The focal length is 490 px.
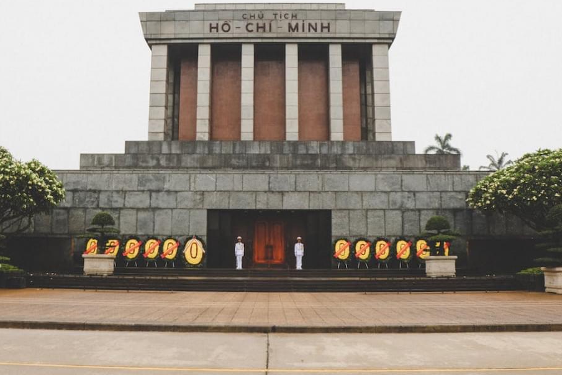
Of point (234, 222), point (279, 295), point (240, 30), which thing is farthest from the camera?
point (240, 30)

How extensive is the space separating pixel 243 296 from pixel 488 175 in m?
16.9

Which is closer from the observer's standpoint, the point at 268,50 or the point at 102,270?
the point at 102,270

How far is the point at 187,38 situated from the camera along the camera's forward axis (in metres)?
37.6

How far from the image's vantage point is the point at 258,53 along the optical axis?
39.6 metres

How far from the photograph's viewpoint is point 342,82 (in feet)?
127

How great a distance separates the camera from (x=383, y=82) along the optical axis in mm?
38003

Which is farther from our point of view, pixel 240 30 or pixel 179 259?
pixel 240 30

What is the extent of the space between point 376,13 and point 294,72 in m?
7.98

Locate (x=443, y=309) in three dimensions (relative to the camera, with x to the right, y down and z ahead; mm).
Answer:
(4918, 3687, 15182)

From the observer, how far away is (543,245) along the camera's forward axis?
69.5 feet

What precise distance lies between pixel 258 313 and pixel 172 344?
14.7ft

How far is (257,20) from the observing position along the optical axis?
3760 cm

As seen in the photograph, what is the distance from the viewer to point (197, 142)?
31.9 meters

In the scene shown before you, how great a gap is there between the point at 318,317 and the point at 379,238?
15008 millimetres

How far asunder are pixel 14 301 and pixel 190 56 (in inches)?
1103

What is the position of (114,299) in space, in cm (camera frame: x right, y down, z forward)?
(-593, 397, 1729)

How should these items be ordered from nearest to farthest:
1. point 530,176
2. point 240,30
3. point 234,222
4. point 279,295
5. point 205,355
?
point 205,355
point 279,295
point 530,176
point 234,222
point 240,30

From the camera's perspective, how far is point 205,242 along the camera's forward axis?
2744cm

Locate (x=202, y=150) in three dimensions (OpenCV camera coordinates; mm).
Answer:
(-5175, -2431, 31875)

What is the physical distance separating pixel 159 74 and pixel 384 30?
18.0 metres

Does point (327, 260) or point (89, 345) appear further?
point (327, 260)

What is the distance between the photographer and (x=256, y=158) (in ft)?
99.9
